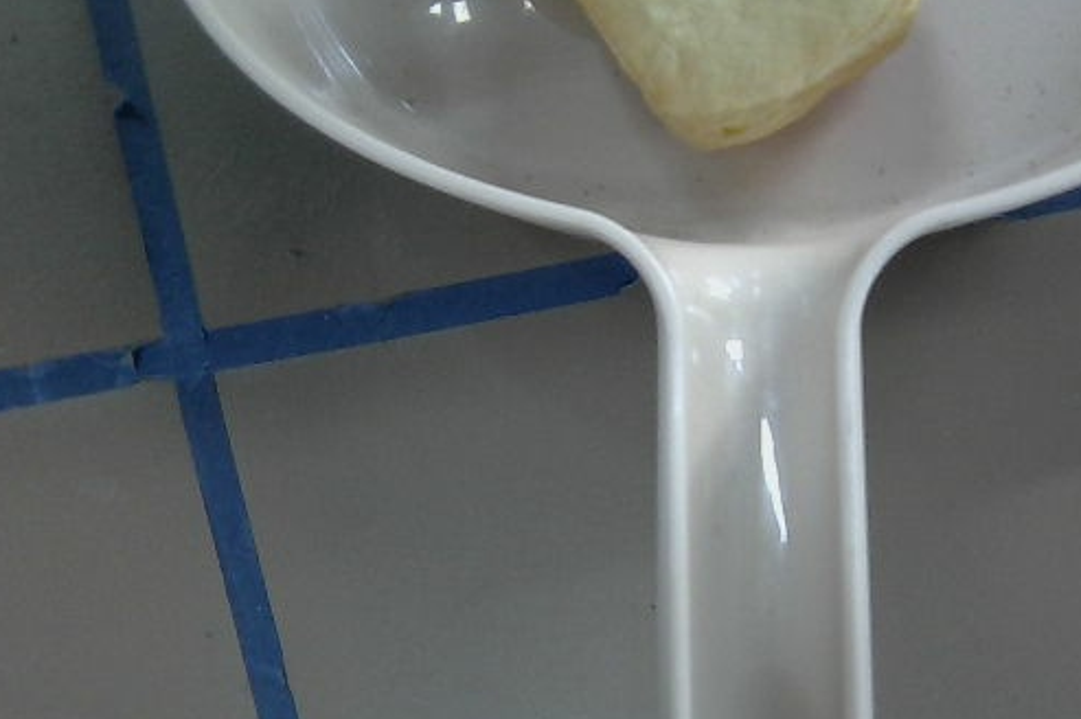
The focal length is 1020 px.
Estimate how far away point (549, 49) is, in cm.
21.6
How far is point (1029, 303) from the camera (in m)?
0.24
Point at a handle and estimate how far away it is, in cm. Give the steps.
Location: (766, 588)
Endpoints: (662, 606), (866, 605)
Size in the image = √((866 - 662)² + (606 - 605)²) = 204 px
Real size ≈ 2.7 cm
Depth = focal length · real size / size in the image = 1020 · 2.7 / 204 = 13.5 cm
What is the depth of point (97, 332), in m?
0.24
